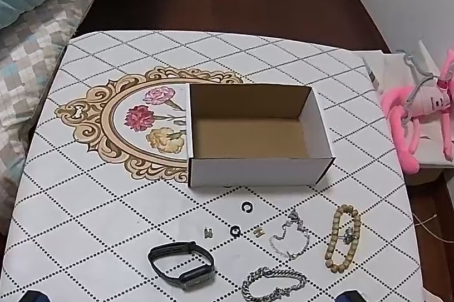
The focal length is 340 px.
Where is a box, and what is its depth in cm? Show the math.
Pixel: (247, 133)
Edges: (186, 135), (327, 133)
Size in pixels = sqrt((327 - 186)**2 + (135 - 133)**2) = 141 px
Real size ~ 19.2 cm
Distance from the camera = focal length * real size / size in pixels = 340 * 19.2 / 141 = 46.3 cm
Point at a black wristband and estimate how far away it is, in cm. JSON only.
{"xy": [203, 273], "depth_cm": 36.3}
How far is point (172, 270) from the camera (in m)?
0.392
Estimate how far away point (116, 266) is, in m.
0.393
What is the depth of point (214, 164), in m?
0.393
